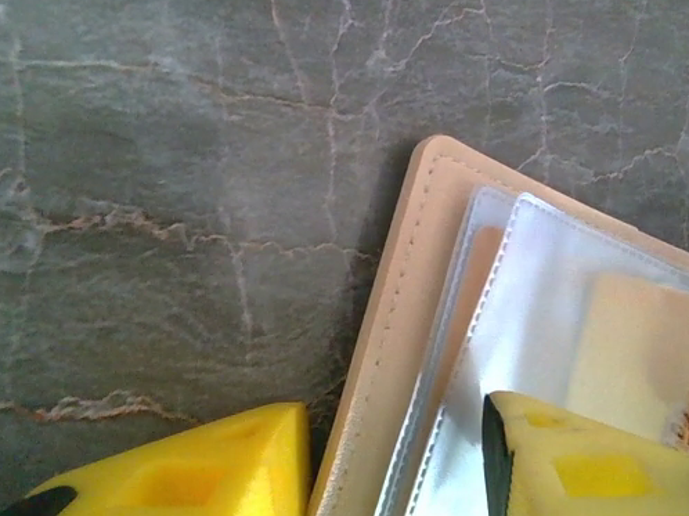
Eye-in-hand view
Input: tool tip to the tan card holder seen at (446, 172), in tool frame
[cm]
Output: Right by 0.8 centimetres, up by 3.7 centimetres, forward by 2.3 centimetres
